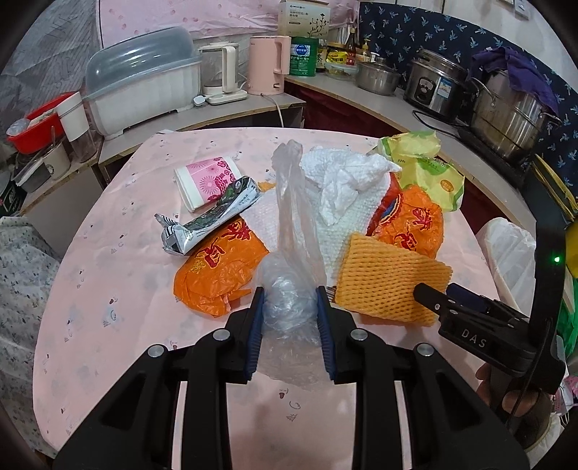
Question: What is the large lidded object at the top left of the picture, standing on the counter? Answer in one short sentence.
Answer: It is a white plastic dish box with a translucent blue-grey lid.

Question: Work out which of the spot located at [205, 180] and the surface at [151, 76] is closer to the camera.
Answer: the spot located at [205, 180]

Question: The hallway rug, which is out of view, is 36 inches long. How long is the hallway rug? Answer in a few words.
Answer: 36 inches

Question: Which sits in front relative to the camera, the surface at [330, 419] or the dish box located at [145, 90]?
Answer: the surface at [330, 419]

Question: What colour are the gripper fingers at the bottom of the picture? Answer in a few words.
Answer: Black

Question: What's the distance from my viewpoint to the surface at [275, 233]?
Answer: around 0.209 metres

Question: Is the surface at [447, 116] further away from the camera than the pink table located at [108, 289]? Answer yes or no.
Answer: yes

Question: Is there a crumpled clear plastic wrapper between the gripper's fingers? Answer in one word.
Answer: Yes

